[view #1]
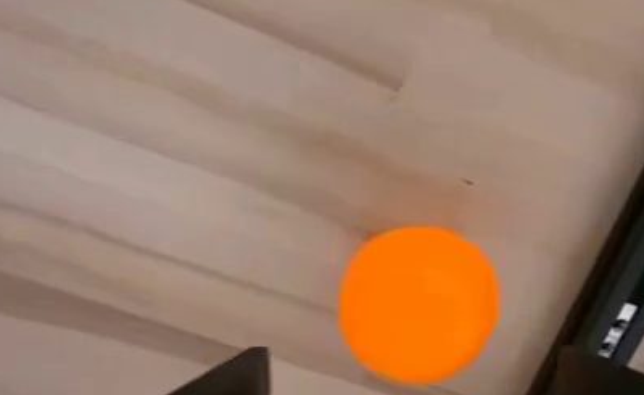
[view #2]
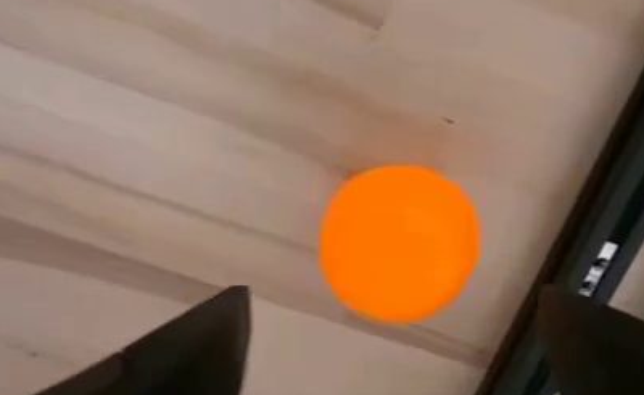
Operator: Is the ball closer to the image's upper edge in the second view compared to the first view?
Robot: Yes
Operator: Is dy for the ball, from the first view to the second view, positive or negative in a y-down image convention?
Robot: Negative
